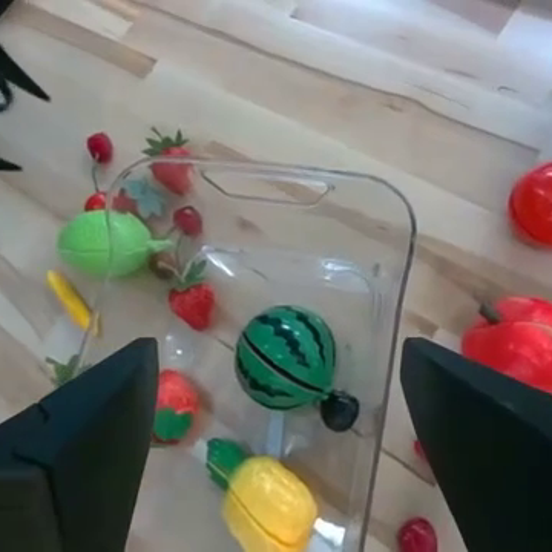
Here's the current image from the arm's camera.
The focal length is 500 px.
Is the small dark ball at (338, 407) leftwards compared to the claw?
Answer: No
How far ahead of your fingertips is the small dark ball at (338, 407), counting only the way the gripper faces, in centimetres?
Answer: Approximately 15.9 centimetres
